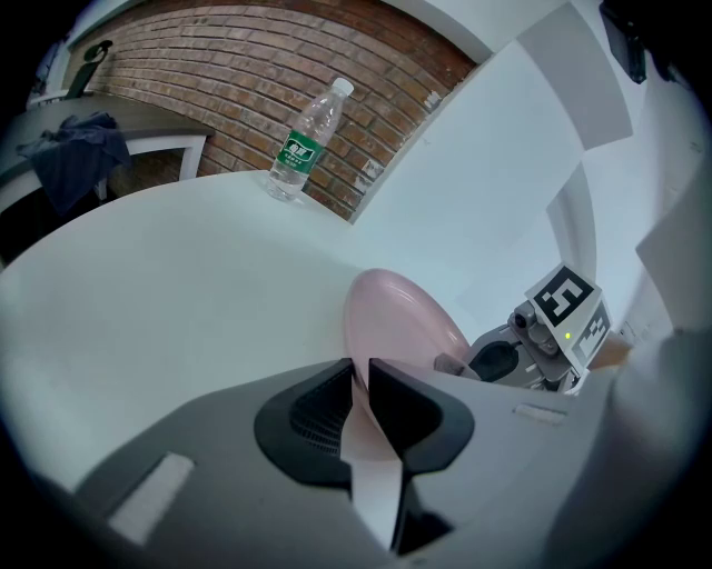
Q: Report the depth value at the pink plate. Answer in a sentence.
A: The pink plate sits about 23.3 cm away.
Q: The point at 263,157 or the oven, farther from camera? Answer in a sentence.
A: I'd need a view that shows the oven, and this one doesn't.
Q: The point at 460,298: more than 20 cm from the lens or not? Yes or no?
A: yes
